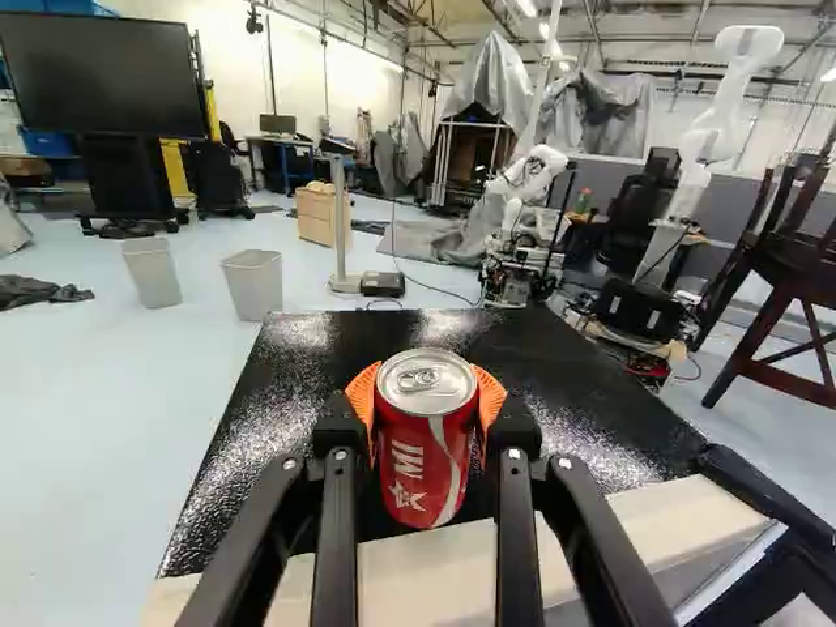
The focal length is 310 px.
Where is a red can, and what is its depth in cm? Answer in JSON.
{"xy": [425, 385], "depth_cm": 16.5}
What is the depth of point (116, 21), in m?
2.35
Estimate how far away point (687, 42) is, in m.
5.44
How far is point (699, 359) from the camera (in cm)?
211.9
